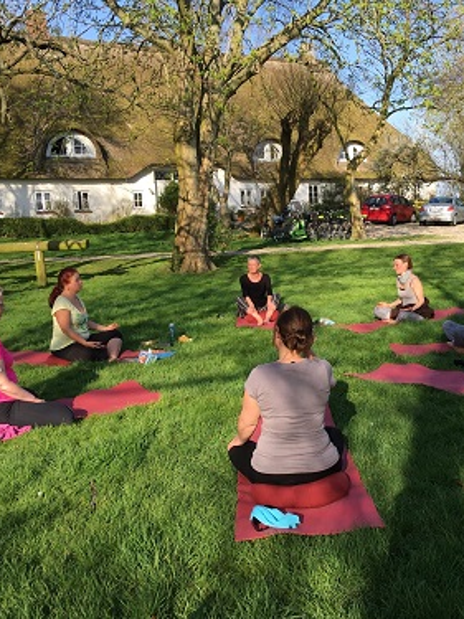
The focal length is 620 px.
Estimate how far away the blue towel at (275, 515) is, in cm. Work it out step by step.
Opposite edges: (250, 513), (300, 524)
Real size ≈ 28.9 cm
Apparent size = sqrt((300 - 250)^2 + (524 - 513)^2) = 51 px
Depth = focal length * real size / apparent size = 620 * 28.9 / 51 = 351.3 cm
